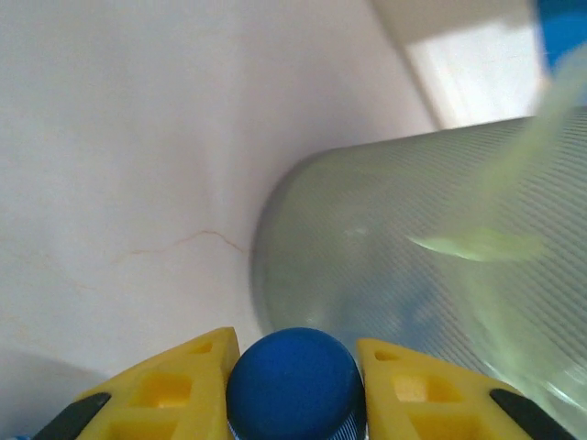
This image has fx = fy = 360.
> Checking: how far is the spot at 211,206 from my camera right now?
A) 15.4 centimetres B) 9.1 centimetres C) 25.9 centimetres
C
> What's the depth of the spot at 354,336 in this frame?
A) 13.9 centimetres B) 32.8 centimetres C) 50.2 centimetres D) 21.4 centimetres
D
> What's the as-the-crow-flies distance from the spot at 86,345 to the spot at 211,206?
A) 17.4 centimetres B) 11.5 centimetres
B
> If I'm looking through this camera, how far away is the spot at 144,64?
A) 21.9 centimetres B) 32.8 centimetres
A
> How do the spot at 165,237 and the spot at 29,387 compare, which is closer to the camera?
A) the spot at 165,237 B) the spot at 29,387
B
> How far back from the lens is the spot at 86,345?
A) 11.8 centimetres B) 20.7 centimetres C) 36.0 centimetres
B
